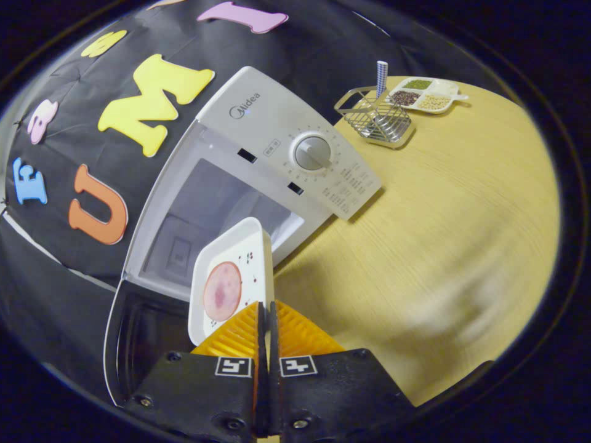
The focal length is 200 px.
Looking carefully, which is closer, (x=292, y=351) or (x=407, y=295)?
(x=292, y=351)

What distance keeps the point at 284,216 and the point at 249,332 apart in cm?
25.9

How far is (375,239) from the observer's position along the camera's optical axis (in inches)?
9.88

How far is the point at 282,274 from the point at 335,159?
23.5 cm

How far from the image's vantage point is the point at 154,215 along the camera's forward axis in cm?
21.2

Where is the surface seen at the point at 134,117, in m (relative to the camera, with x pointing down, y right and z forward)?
(-0.389, -0.478, 0.373)

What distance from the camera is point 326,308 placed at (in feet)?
0.802

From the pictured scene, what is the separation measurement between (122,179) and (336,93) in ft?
2.583

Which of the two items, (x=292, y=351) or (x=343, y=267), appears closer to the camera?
(x=292, y=351)

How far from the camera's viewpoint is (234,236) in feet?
0.790

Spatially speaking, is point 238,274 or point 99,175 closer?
point 238,274

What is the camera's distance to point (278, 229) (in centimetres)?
33.8

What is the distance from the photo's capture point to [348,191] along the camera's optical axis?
252mm

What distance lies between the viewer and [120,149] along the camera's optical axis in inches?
15.82

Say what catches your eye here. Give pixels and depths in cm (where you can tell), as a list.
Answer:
- wire basket (377,118)
- white square plate (241,258): 22.5 cm

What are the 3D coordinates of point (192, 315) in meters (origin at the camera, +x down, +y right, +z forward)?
(0.146, -0.133, 0.211)

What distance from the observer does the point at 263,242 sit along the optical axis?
184 millimetres

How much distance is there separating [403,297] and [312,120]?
23.6 cm
